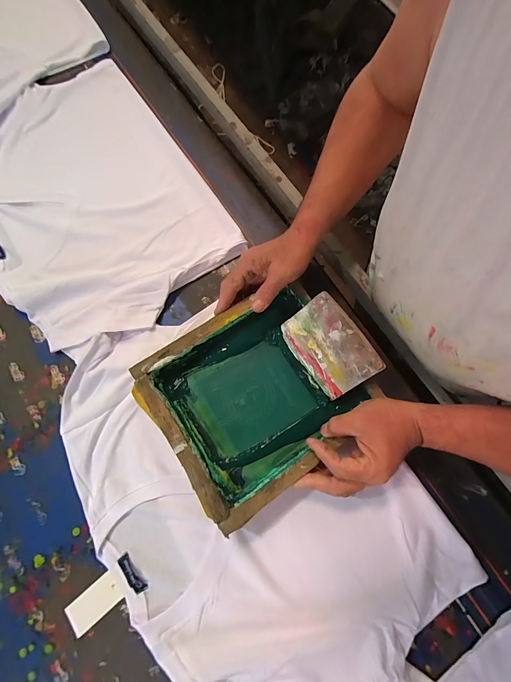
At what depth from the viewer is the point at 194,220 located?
0.546 meters

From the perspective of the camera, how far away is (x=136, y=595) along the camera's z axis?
1.476 ft

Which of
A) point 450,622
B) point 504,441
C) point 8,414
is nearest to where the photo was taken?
point 504,441

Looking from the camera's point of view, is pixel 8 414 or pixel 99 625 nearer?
pixel 99 625

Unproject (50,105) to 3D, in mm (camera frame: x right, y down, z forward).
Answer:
(-378, -443, 593)

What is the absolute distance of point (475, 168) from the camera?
0.739ft

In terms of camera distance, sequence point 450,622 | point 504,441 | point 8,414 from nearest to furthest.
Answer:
1. point 504,441
2. point 450,622
3. point 8,414

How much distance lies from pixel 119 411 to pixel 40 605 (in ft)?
0.839

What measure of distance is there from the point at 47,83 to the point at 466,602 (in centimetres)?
109.4

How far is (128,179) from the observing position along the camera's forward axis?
0.561m

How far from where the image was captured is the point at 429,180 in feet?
0.886

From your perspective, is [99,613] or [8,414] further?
[8,414]

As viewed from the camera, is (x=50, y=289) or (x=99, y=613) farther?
(x=50, y=289)

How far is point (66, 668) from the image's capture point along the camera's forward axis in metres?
0.446

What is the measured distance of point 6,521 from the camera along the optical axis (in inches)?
19.04

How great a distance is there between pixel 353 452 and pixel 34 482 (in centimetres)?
45.0

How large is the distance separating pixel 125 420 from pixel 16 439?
165mm

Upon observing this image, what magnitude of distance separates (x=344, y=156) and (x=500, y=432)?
37.8 centimetres

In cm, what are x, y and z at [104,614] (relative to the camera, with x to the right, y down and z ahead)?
(-18.9, 34.6, 44.9)

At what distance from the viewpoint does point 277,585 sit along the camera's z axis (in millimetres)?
432

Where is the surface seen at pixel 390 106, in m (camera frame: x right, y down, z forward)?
(0.167, -0.290, 0.358)

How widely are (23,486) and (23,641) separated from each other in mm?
182

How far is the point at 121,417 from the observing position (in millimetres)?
484
